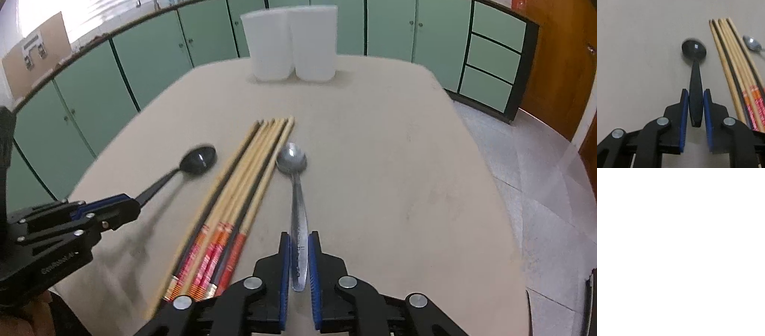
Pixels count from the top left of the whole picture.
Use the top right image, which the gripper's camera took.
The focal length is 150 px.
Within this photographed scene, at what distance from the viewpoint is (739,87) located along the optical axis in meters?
0.174

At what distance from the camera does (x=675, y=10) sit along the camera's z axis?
262 mm

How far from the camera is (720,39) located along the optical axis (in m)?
0.220

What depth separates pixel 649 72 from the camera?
186 millimetres

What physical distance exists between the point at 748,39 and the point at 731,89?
0.362 ft

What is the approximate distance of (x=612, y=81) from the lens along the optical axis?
17.4 centimetres

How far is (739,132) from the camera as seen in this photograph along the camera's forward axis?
0.070 m

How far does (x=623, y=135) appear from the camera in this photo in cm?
7.1

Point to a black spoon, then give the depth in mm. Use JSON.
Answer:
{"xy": [694, 51], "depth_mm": 191}

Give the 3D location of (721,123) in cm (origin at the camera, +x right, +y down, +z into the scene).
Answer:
(2.2, 2.3, 8.0)

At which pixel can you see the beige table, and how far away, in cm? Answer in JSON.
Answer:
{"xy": [619, 45], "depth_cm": 20.7}

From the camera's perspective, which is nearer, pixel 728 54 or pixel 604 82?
pixel 604 82

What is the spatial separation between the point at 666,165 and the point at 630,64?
0.133 meters

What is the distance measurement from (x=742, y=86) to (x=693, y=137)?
87 millimetres

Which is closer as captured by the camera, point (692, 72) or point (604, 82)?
point (692, 72)

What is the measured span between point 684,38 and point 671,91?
96mm

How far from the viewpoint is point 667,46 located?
0.686 feet

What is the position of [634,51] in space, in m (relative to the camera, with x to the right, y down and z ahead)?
(-0.068, -0.046, 0.203)

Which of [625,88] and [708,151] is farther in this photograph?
[625,88]
